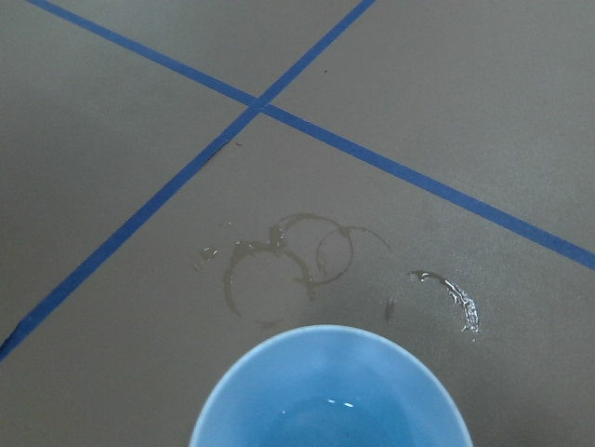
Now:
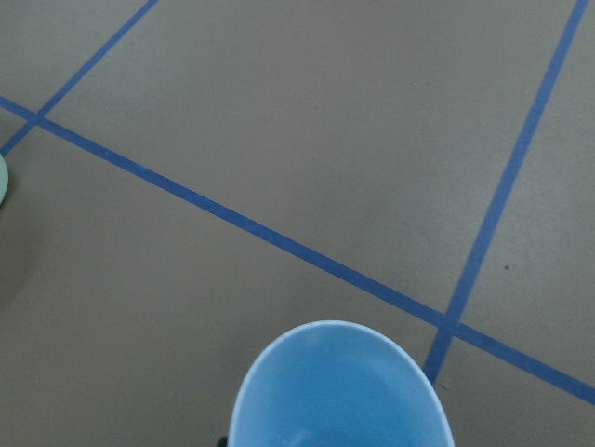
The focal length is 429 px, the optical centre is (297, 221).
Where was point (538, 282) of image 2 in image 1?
[349, 81]
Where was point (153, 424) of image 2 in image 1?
out of view
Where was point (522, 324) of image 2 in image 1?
[325, 107]
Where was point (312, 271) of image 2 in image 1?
[154, 66]
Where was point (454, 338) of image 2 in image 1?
[261, 113]
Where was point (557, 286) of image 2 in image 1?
[365, 84]
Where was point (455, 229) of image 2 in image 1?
[289, 45]
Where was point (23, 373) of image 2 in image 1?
out of view
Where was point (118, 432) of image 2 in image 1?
out of view
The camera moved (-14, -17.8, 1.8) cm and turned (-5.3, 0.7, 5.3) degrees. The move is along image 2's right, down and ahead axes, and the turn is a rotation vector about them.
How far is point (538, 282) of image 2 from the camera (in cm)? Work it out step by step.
Match in image 1: (349, 81)
Lens distortion: small
Corrected for the turn = (349, 81) rotated by (5.3, -0.7, -5.3) degrees = (330, 32)
Disparity in y = 32 - 282 = -250 px
Pixels from centre = 32 - 221 = -189 px
Depth = (focal length × move down - pixels from centre × move ahead) / disparity = (429 × (-17.8) - (-189) × 1.8) / (-250) = (-7636.2 - (-340.2)) / (-250) = -7296 / (-250) = 29.2 cm
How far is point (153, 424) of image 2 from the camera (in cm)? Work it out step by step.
Match in image 1: out of view, so can't triangulate
Depth by eye ≈ 26.9 cm
